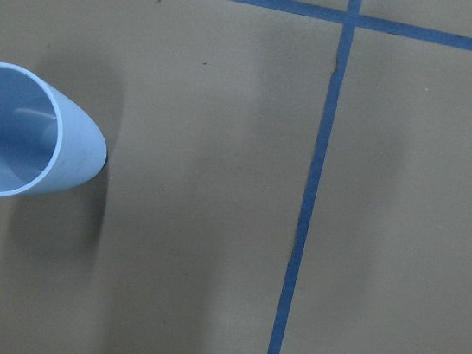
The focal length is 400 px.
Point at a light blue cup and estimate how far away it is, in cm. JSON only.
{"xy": [29, 143], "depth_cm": 30.9}
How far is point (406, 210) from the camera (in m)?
0.324
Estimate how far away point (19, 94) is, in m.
0.264
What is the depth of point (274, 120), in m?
0.327
